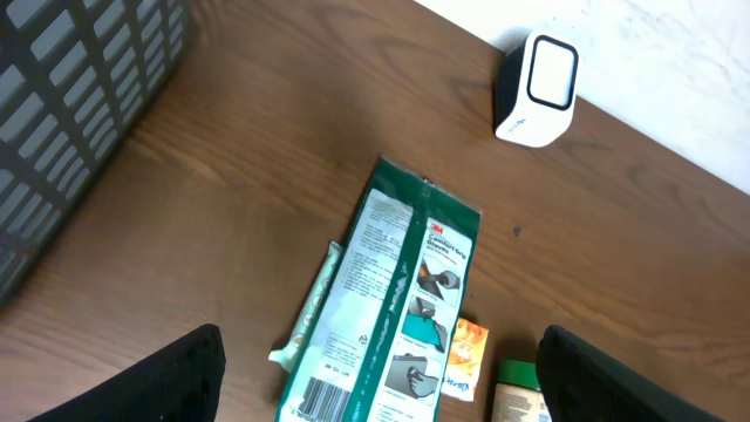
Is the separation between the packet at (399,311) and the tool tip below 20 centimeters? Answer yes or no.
no
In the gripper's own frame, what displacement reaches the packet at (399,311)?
right: 2.0 centimeters, down: 17.0 centimeters and forward: 21.1 centimeters
